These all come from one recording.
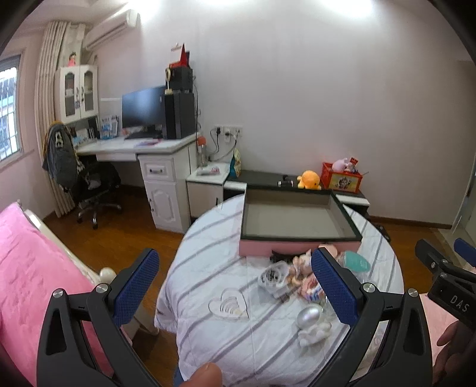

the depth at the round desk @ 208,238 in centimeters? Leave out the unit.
42
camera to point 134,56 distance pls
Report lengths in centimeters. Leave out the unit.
129
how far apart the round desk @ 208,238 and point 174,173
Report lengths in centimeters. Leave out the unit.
90
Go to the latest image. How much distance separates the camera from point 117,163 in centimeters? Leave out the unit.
193
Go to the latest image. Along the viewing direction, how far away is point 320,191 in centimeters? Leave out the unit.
54
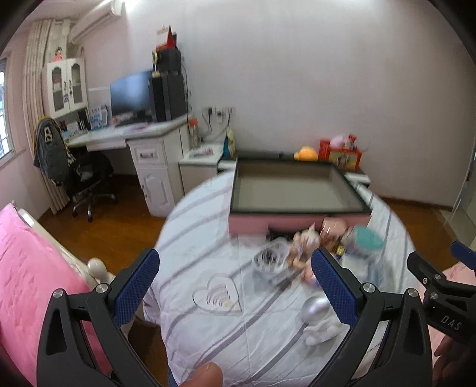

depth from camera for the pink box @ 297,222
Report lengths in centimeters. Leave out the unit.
30
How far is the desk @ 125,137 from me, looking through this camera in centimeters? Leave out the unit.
108
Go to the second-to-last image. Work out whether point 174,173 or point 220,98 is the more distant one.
point 220,98
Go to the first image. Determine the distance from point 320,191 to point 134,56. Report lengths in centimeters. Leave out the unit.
211
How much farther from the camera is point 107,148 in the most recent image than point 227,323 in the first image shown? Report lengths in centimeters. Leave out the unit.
91
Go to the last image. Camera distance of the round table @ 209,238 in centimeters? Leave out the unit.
32
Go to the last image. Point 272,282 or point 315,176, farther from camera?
point 315,176
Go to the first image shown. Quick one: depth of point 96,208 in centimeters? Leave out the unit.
162
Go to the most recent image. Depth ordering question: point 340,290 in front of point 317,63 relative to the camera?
yes
